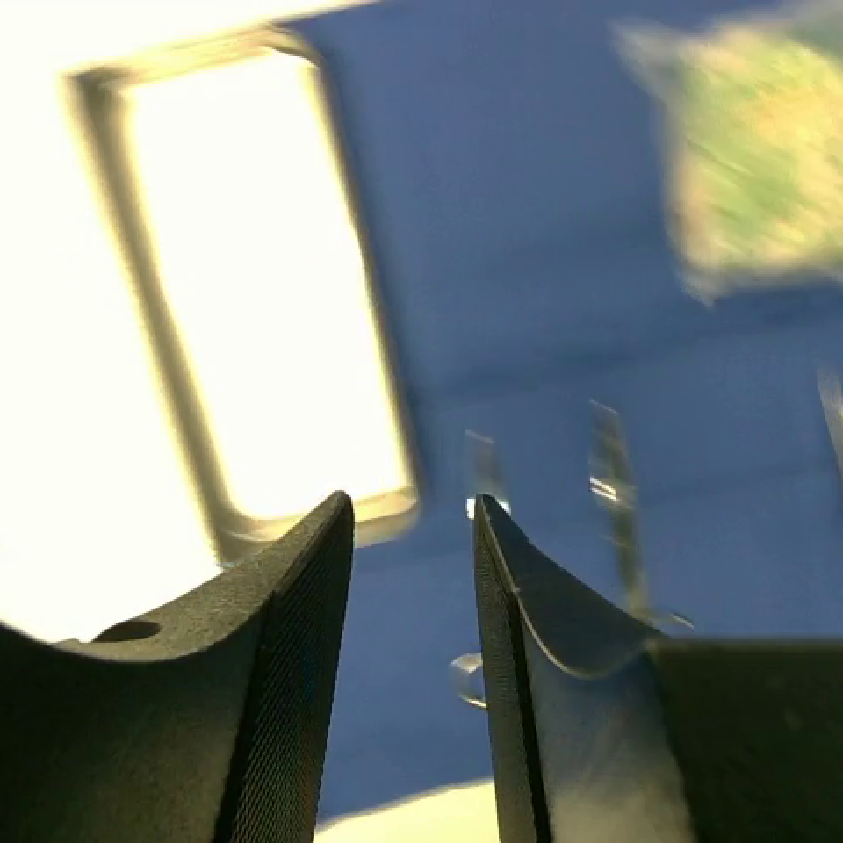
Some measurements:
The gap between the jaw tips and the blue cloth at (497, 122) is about 19.6 centimeters.
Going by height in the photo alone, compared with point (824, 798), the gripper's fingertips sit higher.
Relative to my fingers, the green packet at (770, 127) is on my right.
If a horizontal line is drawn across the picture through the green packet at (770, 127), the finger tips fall below it.
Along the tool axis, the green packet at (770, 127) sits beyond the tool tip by 17.2 centimeters.
